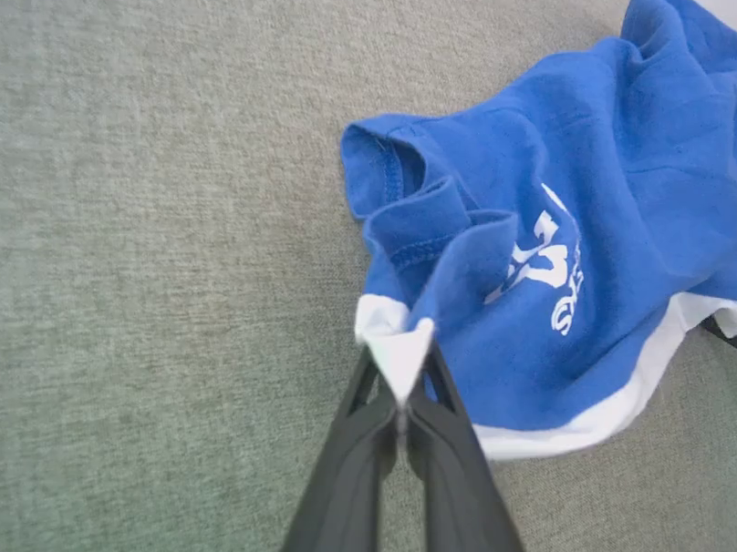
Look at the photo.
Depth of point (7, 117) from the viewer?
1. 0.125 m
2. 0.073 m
1.
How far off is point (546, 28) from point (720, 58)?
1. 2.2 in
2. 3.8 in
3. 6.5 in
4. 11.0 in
2.
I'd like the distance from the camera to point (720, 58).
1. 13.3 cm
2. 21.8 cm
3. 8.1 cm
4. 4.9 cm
2.
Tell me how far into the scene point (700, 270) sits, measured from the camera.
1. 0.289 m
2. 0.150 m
2.
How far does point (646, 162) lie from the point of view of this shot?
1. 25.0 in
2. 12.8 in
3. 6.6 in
3.
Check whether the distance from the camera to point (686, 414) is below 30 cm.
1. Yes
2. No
1.
